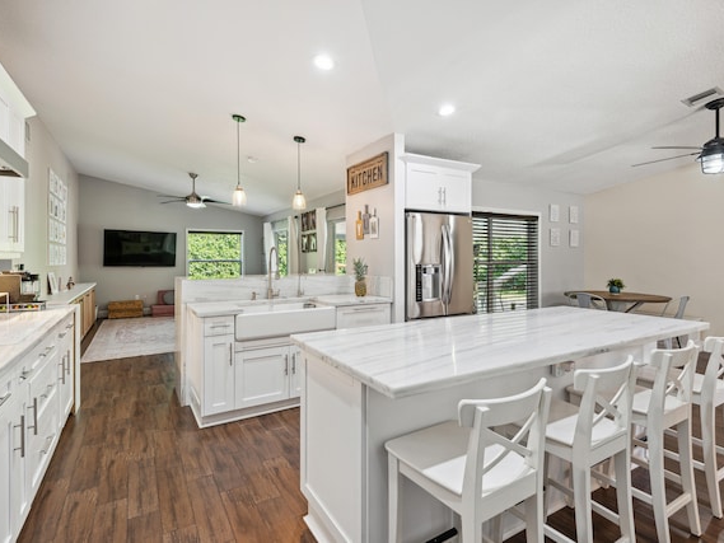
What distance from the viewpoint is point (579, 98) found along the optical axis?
10.4 ft

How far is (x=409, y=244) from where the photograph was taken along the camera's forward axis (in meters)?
3.68

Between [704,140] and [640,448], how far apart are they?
3809 millimetres

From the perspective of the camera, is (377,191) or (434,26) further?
(377,191)

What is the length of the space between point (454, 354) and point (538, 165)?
4224 mm

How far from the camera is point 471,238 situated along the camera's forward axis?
397 centimetres

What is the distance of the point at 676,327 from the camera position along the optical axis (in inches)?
77.2

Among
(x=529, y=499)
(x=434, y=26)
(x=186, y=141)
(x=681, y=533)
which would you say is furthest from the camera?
(x=186, y=141)

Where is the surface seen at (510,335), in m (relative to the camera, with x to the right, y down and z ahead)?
(0.73, 0.31, 1.79)

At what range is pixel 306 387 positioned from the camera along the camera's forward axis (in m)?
1.69

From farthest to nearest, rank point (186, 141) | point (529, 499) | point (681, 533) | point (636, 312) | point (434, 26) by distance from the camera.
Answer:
point (636, 312) → point (186, 141) → point (434, 26) → point (681, 533) → point (529, 499)

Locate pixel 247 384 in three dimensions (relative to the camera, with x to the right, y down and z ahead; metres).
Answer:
(-0.93, 0.92, 2.89)

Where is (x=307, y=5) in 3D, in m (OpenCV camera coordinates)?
(-0.32, -1.54, 2.07)

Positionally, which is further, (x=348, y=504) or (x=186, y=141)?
(x=186, y=141)

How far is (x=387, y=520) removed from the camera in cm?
140

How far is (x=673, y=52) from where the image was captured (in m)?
2.64

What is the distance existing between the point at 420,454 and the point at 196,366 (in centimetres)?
226

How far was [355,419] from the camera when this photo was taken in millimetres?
1340

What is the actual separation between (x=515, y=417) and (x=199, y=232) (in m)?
9.23

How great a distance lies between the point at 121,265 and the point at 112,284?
470 mm

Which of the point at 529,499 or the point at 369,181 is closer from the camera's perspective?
the point at 529,499

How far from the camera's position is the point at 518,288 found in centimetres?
558

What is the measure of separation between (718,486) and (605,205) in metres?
5.11
